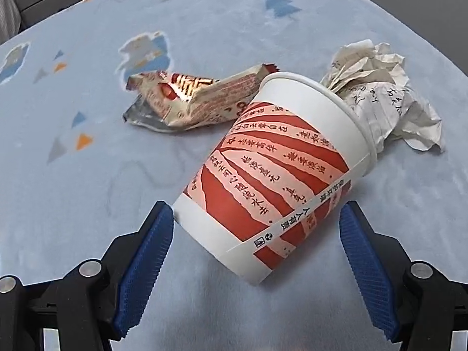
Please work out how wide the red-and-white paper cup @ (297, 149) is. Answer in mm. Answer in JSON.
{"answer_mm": 55}
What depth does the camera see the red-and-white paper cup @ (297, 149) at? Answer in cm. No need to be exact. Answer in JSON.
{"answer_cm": 12}
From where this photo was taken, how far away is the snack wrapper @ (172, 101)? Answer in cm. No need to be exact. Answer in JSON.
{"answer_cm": 20}
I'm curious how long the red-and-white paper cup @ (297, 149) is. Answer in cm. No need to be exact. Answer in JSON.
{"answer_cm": 8}
